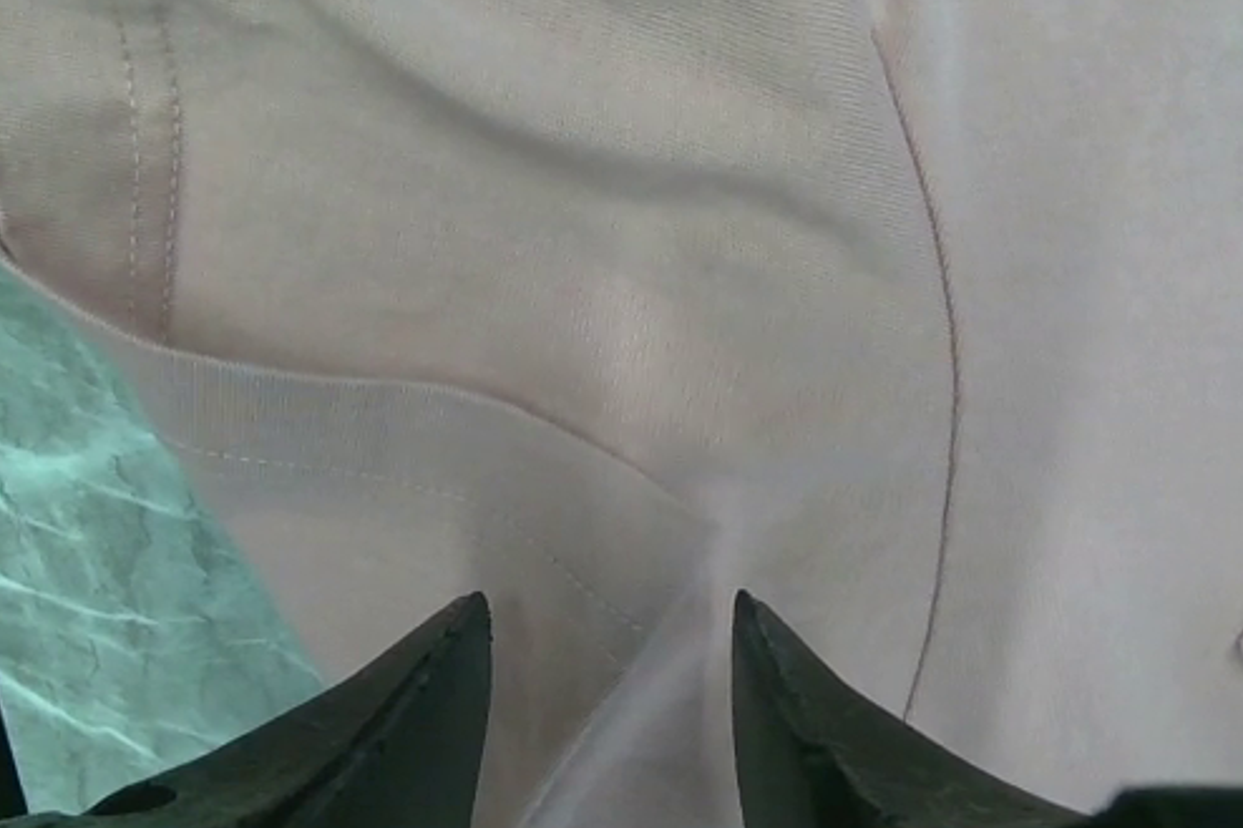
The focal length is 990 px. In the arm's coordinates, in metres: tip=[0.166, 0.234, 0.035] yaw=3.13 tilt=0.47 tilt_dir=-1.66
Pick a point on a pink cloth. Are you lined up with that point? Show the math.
Pink cloth: at (919, 270)
Spot straight below the gripper: (606, 544)
Gap right in the image ~ 0.049 m
Gap up in the image ~ 0.047 m
Image right, in the arm's axes = (cos(yaw), sin(yaw)) = (cos(3.13), sin(3.13)) = (-1.000, 0.012)
Image up, in the arm's axes = (-sin(yaw), cos(yaw)) = (-0.012, -1.000)
Move = gap right * image right + gap up * image up = 0.049 * (-1.000, 0.012) + 0.047 * (-0.012, -1.000) = (-0.050, -0.046) m
Target = tip + move = (0.166, 0.234) + (-0.050, -0.046) = (0.116, 0.188) m
Distance to move = sqrt((-0.050)**2 + (-0.046)**2) = 0.068 m
Lined up (within 0.02 m)? 0.068 >= 0.02, so no
